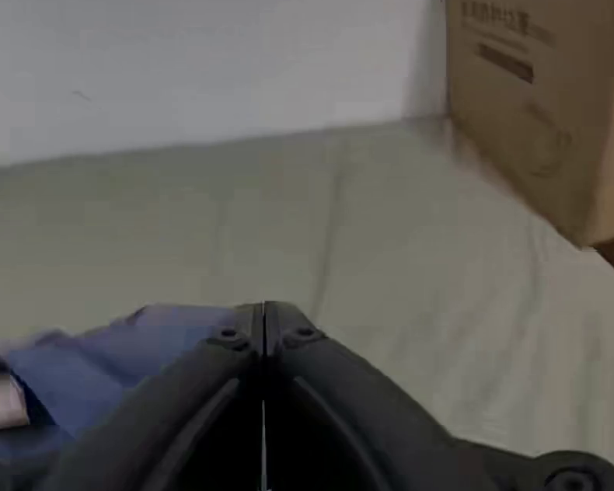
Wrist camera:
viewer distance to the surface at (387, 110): 105.6 centimetres.
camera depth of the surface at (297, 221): 71.4 centimetres.
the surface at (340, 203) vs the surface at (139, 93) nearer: The surface at (340, 203).
